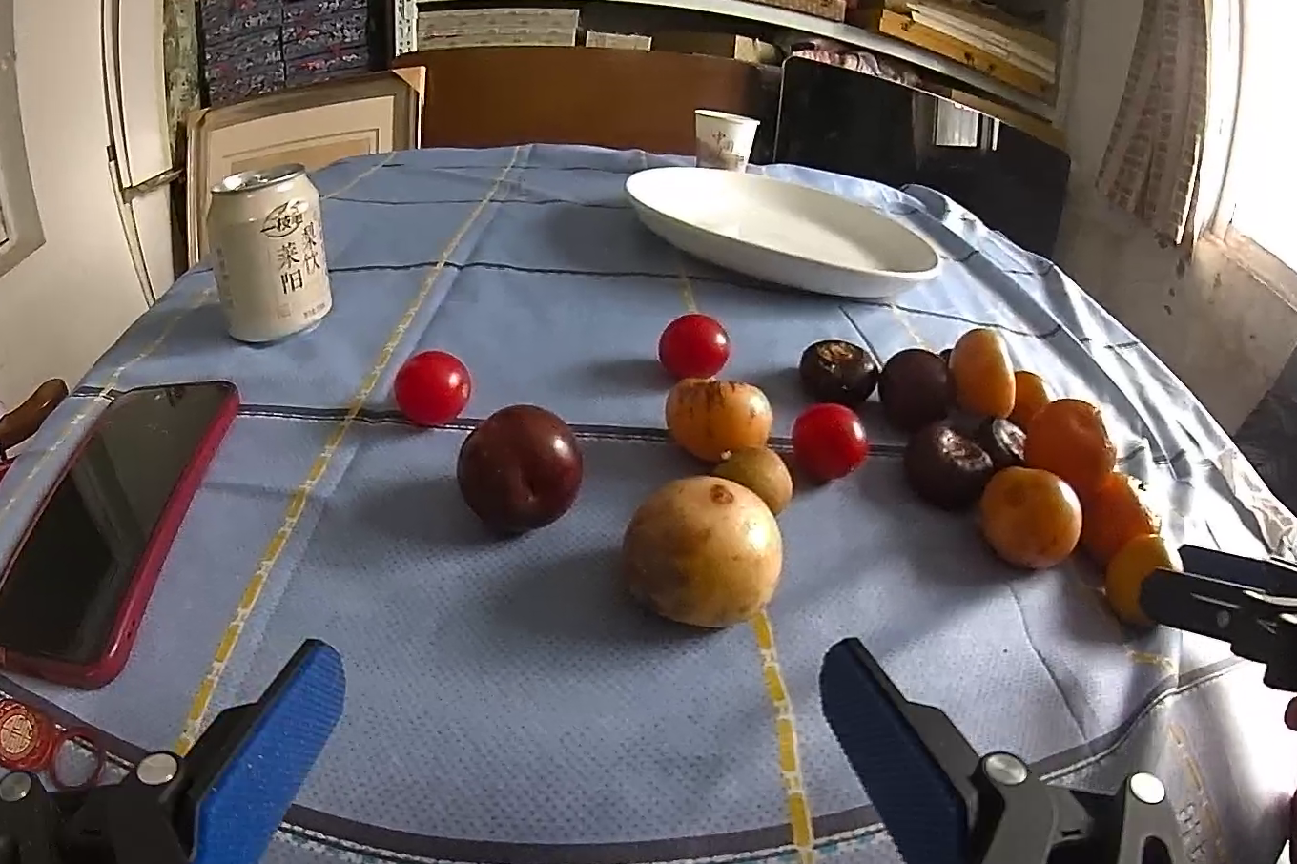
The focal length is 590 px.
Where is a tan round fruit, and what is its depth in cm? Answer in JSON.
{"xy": [703, 541], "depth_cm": 14.8}
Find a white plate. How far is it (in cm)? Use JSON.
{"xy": [782, 231], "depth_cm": 45.6}
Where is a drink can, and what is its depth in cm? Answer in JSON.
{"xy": [263, 214], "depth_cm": 23.6}
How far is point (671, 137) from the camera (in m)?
1.242
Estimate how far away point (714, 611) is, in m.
0.150
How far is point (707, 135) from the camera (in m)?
0.546
